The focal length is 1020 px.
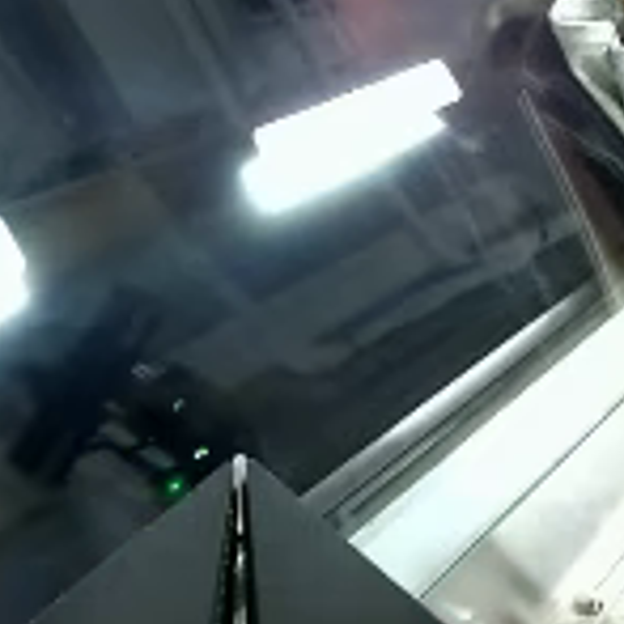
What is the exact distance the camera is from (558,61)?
2.214 ft

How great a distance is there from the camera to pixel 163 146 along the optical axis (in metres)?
0.449

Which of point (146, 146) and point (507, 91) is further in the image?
point (507, 91)

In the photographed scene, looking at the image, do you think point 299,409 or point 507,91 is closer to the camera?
point 299,409

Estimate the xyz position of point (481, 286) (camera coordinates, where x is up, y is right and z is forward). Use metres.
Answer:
(0.014, 0.091, 0.559)

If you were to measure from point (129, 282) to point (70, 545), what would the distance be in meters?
0.111

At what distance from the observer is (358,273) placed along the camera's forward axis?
0.503 meters

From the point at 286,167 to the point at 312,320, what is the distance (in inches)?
3.05

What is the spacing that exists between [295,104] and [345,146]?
0.035m

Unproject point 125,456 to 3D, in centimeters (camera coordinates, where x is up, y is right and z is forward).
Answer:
(-5.6, -7.2, 38.8)

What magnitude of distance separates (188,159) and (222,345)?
0.087m

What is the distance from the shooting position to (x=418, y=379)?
50.5cm

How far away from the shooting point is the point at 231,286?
0.448 m

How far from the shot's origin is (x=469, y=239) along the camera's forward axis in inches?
22.27

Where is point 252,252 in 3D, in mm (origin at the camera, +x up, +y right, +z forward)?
(27, -27, 463)

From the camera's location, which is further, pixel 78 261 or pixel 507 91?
pixel 507 91

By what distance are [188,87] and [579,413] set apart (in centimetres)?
27.1

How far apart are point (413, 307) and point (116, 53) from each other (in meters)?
0.191

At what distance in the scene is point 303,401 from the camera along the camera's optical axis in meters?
0.454

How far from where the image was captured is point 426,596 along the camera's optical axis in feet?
1.469

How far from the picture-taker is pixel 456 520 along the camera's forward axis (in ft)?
1.545
